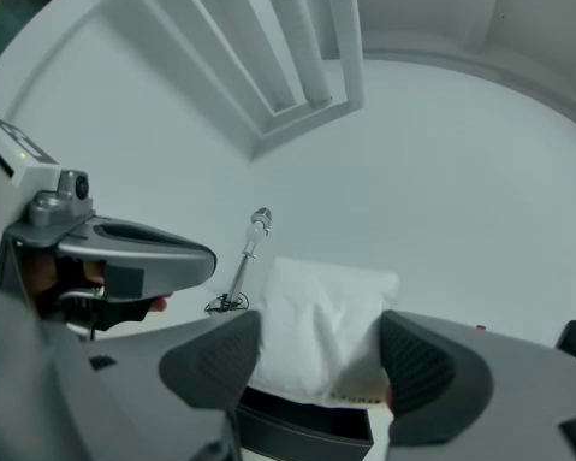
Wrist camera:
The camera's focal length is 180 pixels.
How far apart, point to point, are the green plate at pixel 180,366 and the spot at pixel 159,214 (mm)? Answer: No green plate visible.
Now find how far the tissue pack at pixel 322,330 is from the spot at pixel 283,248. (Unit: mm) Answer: 709
